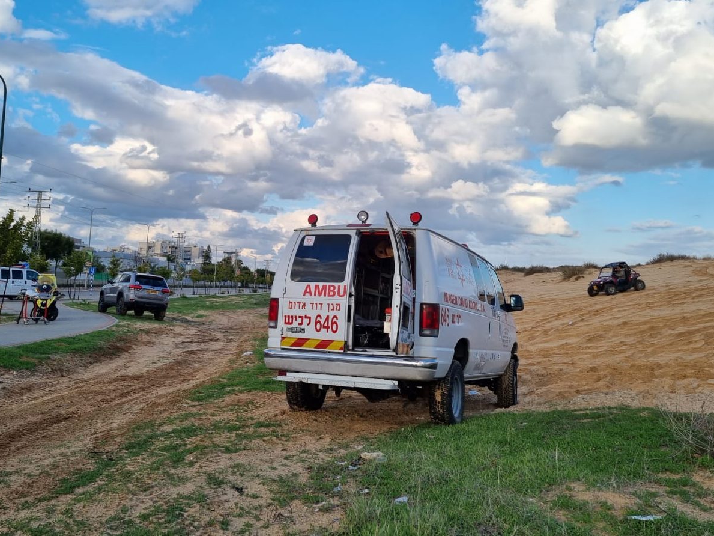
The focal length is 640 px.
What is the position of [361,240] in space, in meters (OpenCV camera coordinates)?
(0.06, -0.35, 8.05)

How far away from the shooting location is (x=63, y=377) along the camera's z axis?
40.2 feet

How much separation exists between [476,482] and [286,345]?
10.6 ft

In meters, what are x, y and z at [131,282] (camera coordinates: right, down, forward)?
(-9.32, 0.59, 26.57)

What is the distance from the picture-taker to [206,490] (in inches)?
202

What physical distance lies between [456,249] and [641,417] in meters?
3.02

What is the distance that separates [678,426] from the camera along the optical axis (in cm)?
585

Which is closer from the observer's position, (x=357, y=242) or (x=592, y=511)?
(x=592, y=511)

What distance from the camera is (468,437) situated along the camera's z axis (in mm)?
6750

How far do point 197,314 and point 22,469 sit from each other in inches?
1108

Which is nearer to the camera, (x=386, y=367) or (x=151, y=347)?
(x=386, y=367)

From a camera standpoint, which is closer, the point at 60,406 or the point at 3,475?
the point at 3,475

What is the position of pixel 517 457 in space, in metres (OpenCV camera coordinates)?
(1.47, 1.73, 5.80)

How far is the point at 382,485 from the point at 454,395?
9.21 feet

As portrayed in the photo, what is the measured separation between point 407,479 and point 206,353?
1384 centimetres

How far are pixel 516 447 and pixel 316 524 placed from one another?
2573 mm

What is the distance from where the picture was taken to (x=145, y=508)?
465 centimetres

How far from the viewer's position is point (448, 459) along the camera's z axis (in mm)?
5883

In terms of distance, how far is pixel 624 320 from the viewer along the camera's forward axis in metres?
21.3

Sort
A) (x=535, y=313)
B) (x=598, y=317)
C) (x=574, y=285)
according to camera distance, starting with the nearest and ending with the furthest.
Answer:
(x=598, y=317)
(x=535, y=313)
(x=574, y=285)

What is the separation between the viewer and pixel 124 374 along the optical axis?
13.0 m

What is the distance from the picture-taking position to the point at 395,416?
871 centimetres

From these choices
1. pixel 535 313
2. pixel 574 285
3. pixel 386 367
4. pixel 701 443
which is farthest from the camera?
pixel 574 285
